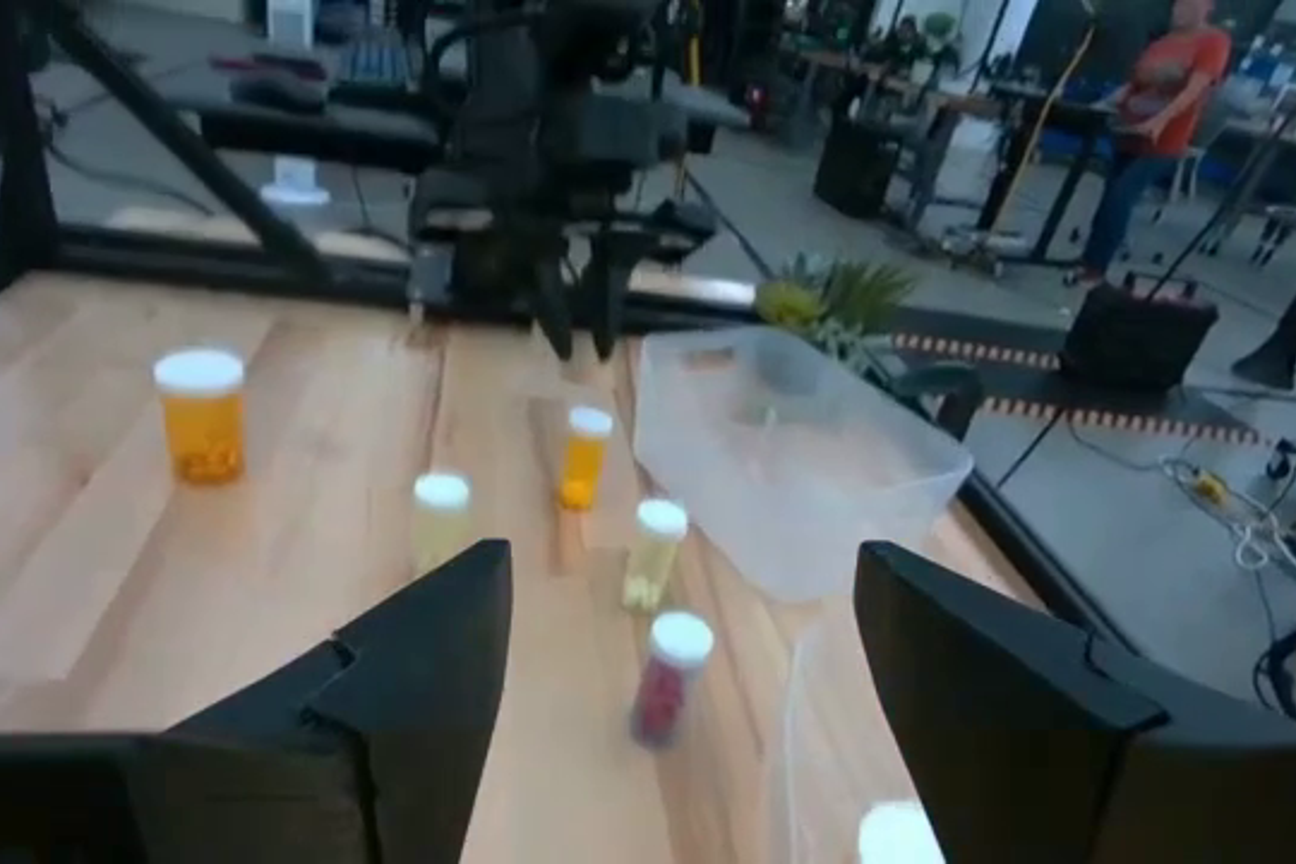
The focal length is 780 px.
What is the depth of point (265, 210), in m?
0.635
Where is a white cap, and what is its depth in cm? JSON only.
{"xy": [198, 373], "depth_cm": 41.5}
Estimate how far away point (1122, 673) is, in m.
0.067
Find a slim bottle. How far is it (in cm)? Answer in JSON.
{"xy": [661, 514], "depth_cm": 39.4}
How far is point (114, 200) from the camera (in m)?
0.698
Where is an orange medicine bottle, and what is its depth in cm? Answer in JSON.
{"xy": [591, 423], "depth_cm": 46.3}
